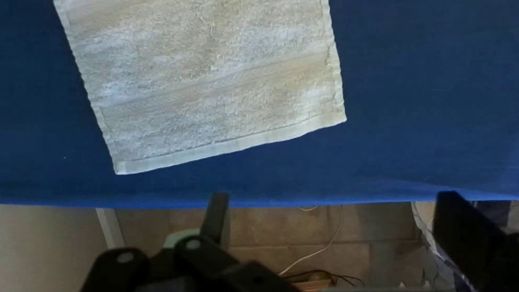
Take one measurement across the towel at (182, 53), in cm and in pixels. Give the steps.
True span ~ 23.6 cm
Edge pixels: (80, 71), (332, 29)
Span in the image = sqrt((332 - 80)**2 + (71 - 29)**2) = 255 px
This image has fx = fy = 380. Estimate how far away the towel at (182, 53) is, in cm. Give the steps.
Depth = focal length * true span / span in the image = 380 * 23.6 / 255 = 35.2 cm
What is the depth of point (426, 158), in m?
0.366
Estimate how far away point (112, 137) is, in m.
0.383
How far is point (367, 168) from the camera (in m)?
0.376
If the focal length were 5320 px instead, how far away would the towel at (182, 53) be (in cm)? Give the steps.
Depth = focal length * true span / span in the image = 5320 * 23.6 / 255 = 492.4 cm
